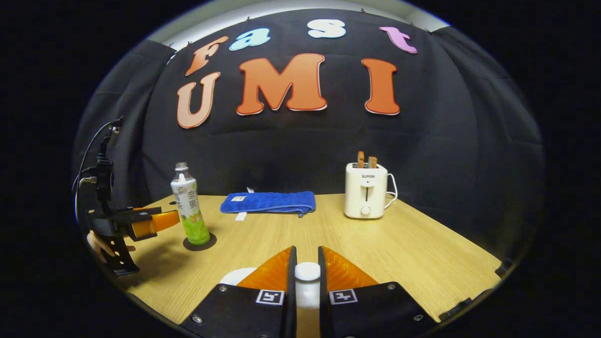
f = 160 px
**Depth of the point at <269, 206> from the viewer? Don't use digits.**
fifty-one centimetres

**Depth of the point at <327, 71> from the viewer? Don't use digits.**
fifty-five centimetres

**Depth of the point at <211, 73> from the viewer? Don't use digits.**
fifty-six centimetres

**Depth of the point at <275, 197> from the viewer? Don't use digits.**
fifty-seven centimetres

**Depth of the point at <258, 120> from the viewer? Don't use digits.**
sixty-two centimetres

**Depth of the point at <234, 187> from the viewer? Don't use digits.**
seventy centimetres

